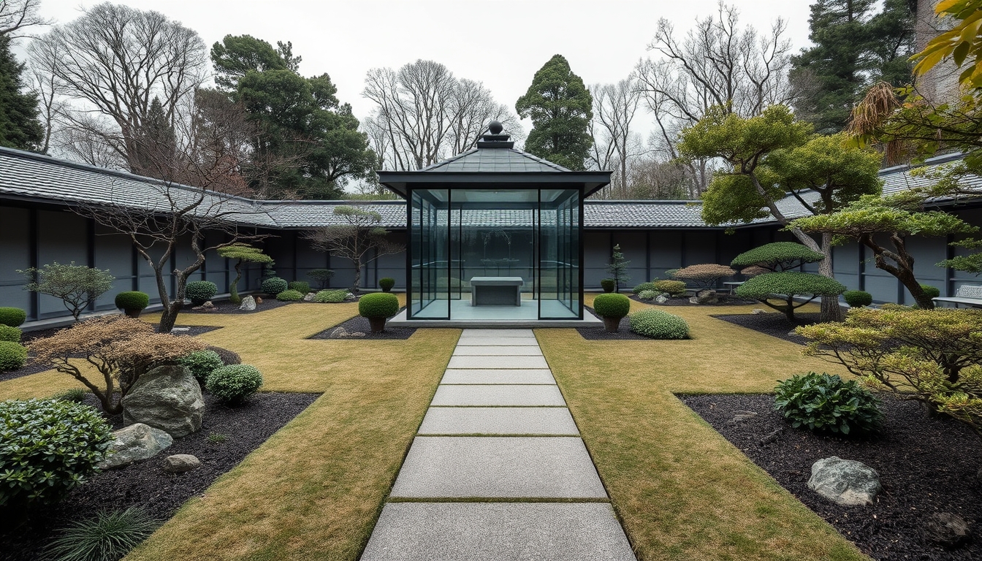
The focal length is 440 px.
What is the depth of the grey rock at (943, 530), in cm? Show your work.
Edges: (922, 529), (970, 529)
Physical size ~ 27.1 cm
Size in pixels = 970 - 922 = 48 px
Depth = focal length * physical size / size in pixels = 440 * 27.1 / 48 = 248.4 cm
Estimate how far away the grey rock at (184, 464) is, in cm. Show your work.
Edges: (163, 465), (200, 461)
Physical size ~ 28.1 cm
Size in pixels = sqrt((200 - 163)**2 + (465 - 461)**2) = 37 px
Depth = focal length * physical size / size in pixels = 440 * 28.1 / 37 = 334.2 cm
